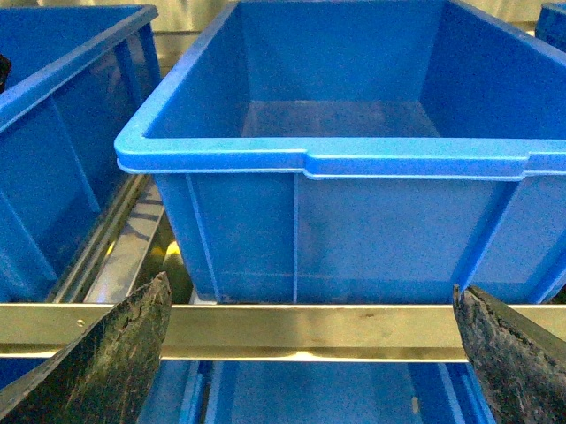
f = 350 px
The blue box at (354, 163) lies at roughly 186 millimeters from the camera.
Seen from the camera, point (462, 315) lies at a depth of 96 millimeters.
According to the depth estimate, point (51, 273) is 330 millimeters from the camera.
